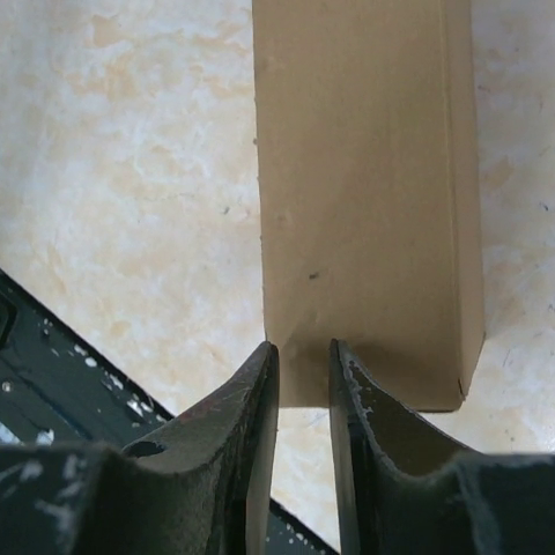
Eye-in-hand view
* **forward gap from fingertips along the tool axis to the box seen at (x=369, y=190) (millimeters):** 45
